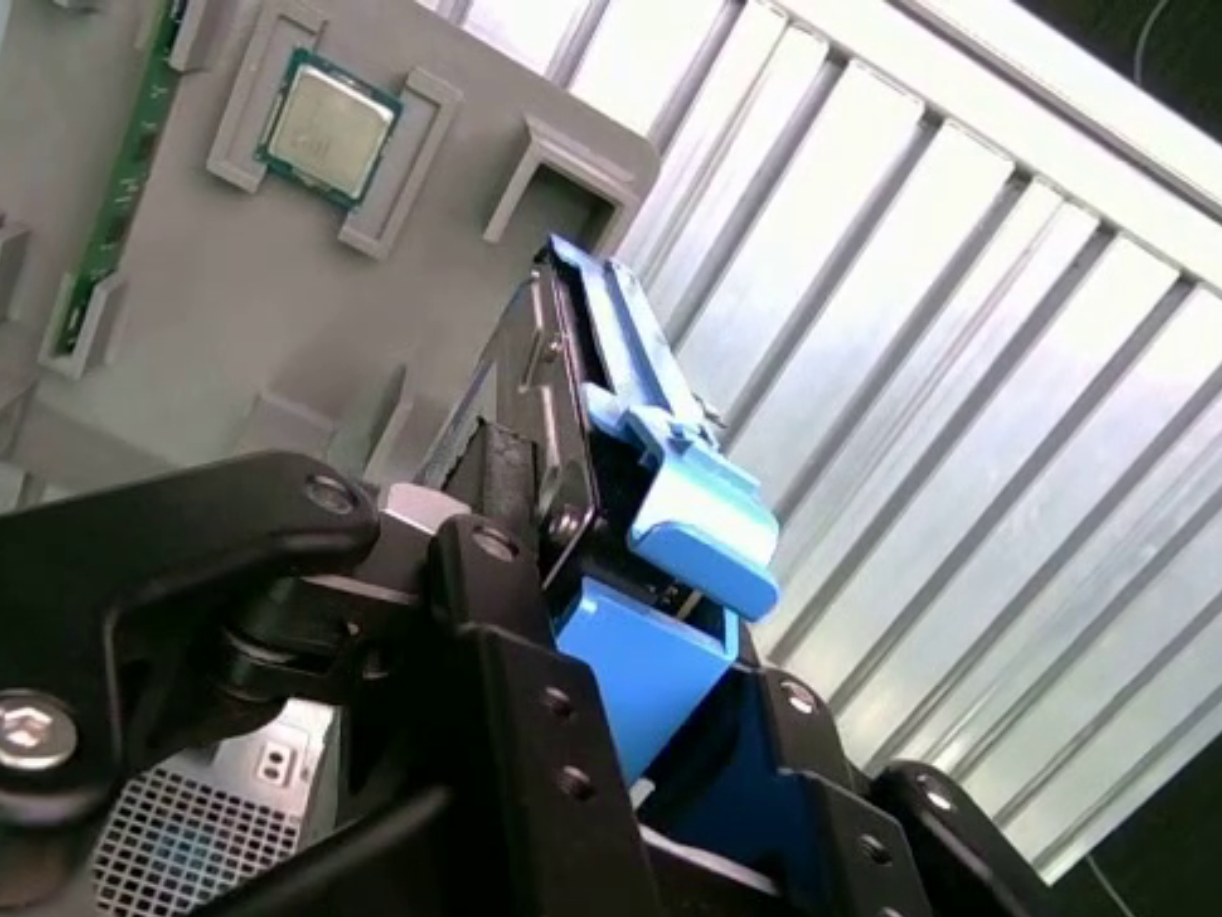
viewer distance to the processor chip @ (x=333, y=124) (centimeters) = 31.7
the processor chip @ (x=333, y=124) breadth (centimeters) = 3.5
